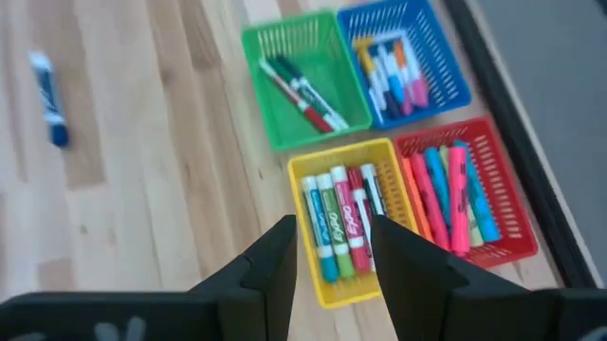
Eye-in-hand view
After a vertical flip of this frame, where would the blue cap at (59, 134) appear: right or left?
[A] right
[B] left
B
If the blue cap at (59, 134) were pushed sideways toward the image's nearest edge, would it go right or left?
[A] left
[B] right
A
